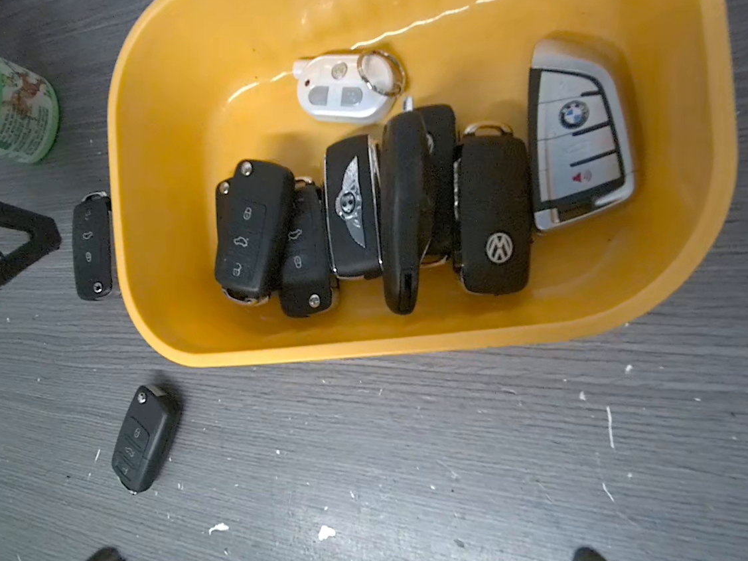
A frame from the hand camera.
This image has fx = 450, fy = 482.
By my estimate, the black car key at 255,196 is 226 millimetres from the camera.
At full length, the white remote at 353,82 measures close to 57 millimetres.
